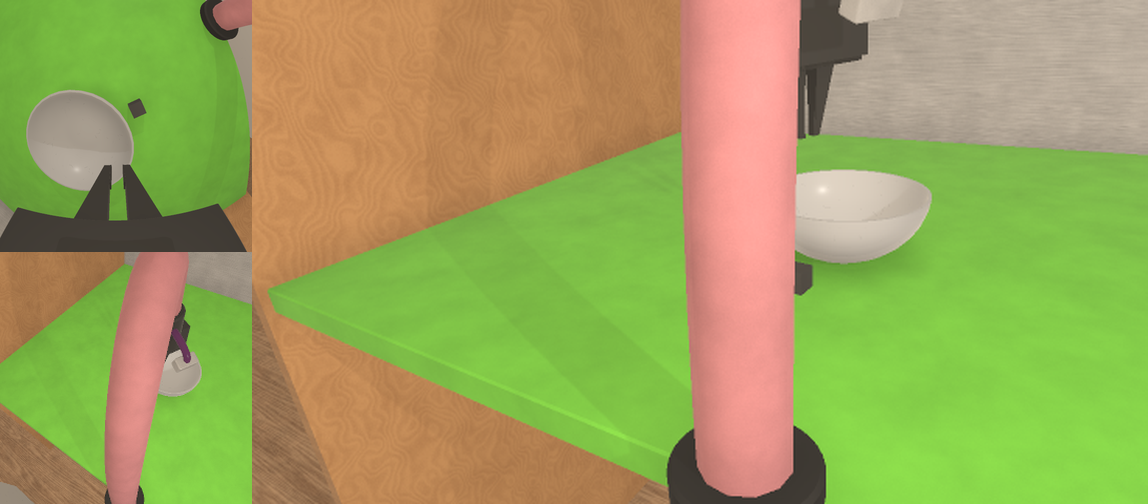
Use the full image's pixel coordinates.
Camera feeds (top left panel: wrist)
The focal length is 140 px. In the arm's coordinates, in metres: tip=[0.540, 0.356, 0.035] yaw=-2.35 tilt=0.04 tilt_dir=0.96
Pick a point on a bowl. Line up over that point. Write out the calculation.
Bowl: at (78, 138)
Going straight down, the gripper lands at: (118, 125)
Error right in the image ≈ -0.078 m
Error up in the image ≈ -0.035 m
Image right, in the arm's axes = (cos(yaw), sin(yaw)) = (cos(-2.35), sin(-2.35)) = (-0.703, -0.711)
Image up, in the arm's axes = (-sin(yaw), cos(yaw)) = (0.711, -0.703)
Move = error right · image right + error up · image up = -0.078 · (-0.703, -0.711) + (-0.035) · (0.711, -0.703) = (0.030, 0.080) m
Goal = tip + move = (0.540, 0.356) + (0.030, 0.080) = (0.570, 0.436) m
Distance to move = √(0.030² + 0.080²) = 0.085 m
Lined up before the move (within 0.02 m)? 0.085 ≥ 0.02, so no
